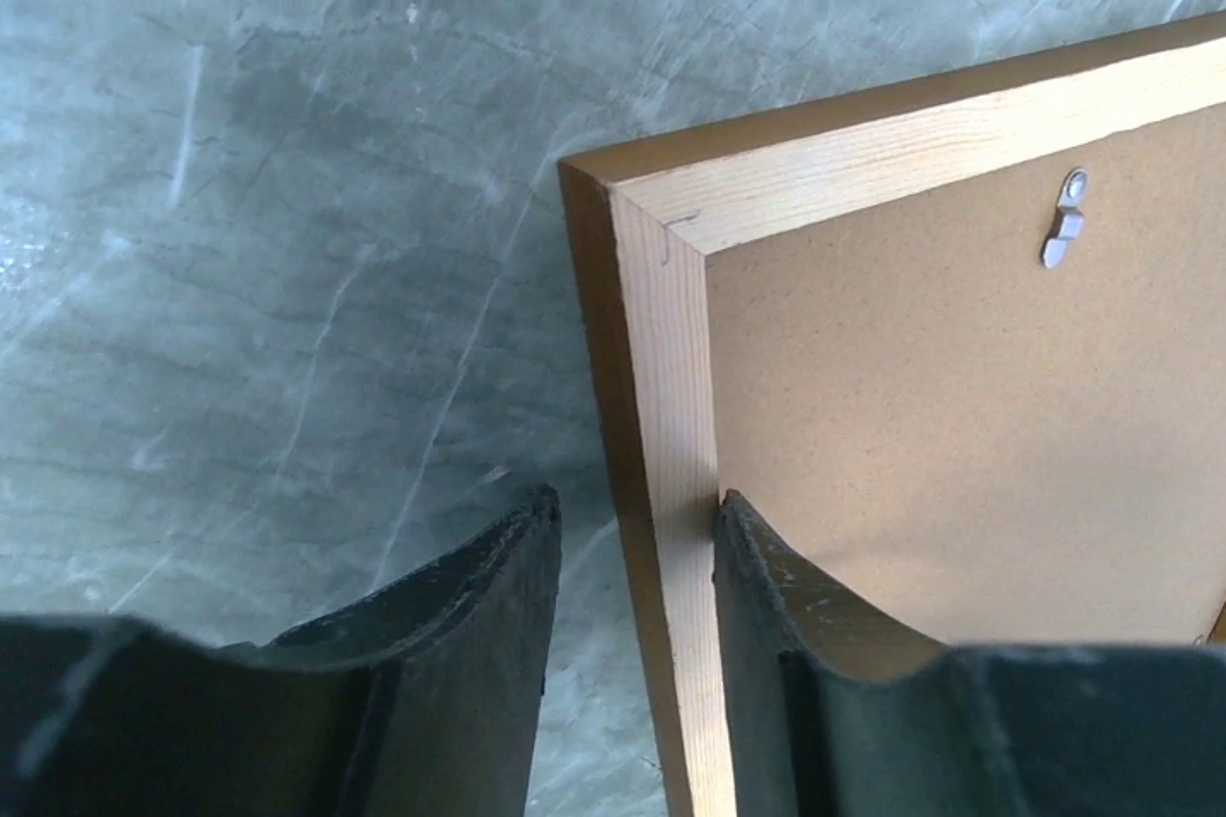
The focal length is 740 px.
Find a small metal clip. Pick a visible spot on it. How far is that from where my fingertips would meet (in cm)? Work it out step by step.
Where the fingertips would meet: pixel (636, 500), depth ≈ 14.9 cm
Small metal clip: pixel (1068, 225), depth ≈ 17.2 cm
Forward = object depth − fingertip depth = 17.2 − 14.9 = 2.3 cm
Right of the fingertips ≈ 10.1 cm
Down from the fingertips ≈ -6.2 cm
Straight-line distance = √(forward² + right² + down²) = √(2.3² + 10.1² + (-6.2)²) = 12.1 cm
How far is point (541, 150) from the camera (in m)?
0.119
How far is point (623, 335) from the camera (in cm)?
12.1
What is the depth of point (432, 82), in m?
0.107
